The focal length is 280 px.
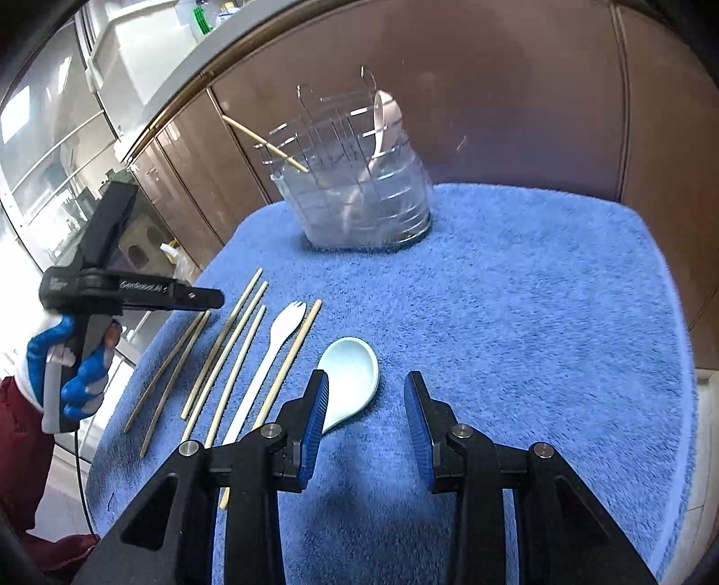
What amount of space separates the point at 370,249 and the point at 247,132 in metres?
0.18

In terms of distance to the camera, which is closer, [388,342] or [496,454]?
[496,454]

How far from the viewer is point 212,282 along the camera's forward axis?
13.38 inches

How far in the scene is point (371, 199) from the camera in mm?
219

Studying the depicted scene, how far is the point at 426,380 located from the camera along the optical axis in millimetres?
168

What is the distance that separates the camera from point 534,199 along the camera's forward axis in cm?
24.6

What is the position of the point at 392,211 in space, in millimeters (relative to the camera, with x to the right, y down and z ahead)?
(23, -81, 225)

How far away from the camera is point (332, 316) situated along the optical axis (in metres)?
0.23

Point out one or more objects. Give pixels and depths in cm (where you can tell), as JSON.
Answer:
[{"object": "pale spoon", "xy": [351, 378], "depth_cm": 17.0}, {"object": "chopstick", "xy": [265, 142], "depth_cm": 22.2}, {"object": "pinkish spoon", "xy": [387, 119], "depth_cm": 17.2}, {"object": "dark red sleeve", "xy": [18, 450]}]

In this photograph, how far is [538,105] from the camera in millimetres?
190

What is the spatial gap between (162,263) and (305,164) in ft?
6.66

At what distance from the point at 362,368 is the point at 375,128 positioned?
0.17 metres

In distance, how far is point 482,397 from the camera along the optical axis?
0.15 m

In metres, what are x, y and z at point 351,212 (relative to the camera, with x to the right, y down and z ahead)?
(-0.013, -0.084, 0.237)

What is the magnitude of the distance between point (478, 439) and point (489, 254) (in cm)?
18.6

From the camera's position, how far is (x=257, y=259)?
0.34 meters

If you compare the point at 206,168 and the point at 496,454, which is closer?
the point at 496,454

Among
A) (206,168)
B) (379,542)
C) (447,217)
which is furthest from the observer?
(206,168)
